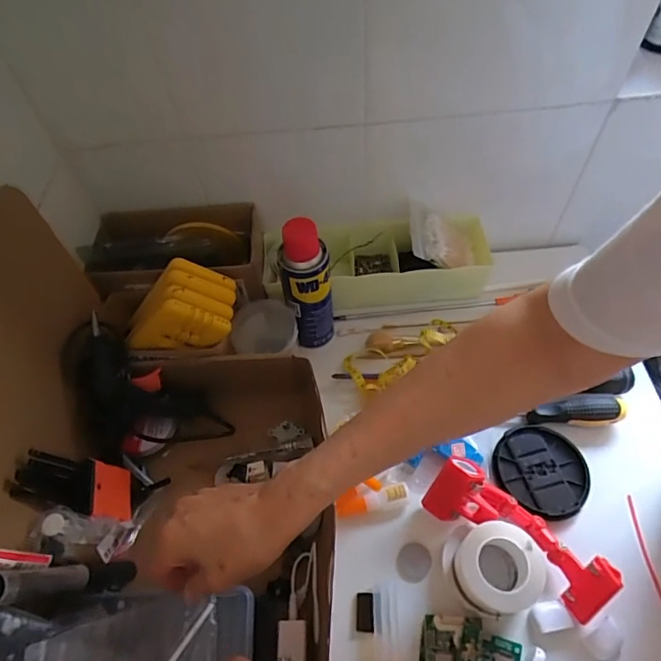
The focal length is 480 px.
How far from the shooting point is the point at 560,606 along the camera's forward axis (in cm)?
40.8

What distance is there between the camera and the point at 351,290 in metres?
0.563

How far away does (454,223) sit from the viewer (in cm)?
59.2

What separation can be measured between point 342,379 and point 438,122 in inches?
11.42

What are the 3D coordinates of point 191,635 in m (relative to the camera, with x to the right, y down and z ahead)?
(-0.107, 0.235, 0.368)

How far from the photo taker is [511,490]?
0.464 meters

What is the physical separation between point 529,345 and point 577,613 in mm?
256

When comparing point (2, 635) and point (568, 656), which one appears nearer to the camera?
point (2, 635)

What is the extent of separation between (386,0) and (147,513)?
0.608 metres

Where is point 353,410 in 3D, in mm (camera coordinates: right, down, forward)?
(26, 88, 530)

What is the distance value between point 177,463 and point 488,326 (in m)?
0.350

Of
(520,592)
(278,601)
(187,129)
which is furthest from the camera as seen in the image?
(187,129)

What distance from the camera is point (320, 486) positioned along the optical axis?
31.2cm

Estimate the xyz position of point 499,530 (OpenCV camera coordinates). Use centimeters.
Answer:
(13.8, 16.3, 39.0)

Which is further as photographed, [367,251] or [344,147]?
[367,251]

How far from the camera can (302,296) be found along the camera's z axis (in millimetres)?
484

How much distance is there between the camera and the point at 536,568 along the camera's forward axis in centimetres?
37.4

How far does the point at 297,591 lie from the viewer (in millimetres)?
419

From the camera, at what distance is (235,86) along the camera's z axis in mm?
498

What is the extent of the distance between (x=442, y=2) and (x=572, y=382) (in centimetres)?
47.3

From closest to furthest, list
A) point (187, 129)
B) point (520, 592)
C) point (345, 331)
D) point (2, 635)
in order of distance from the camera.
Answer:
point (2, 635) → point (520, 592) → point (187, 129) → point (345, 331)

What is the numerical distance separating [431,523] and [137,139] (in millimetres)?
481

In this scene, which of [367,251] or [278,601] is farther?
[367,251]
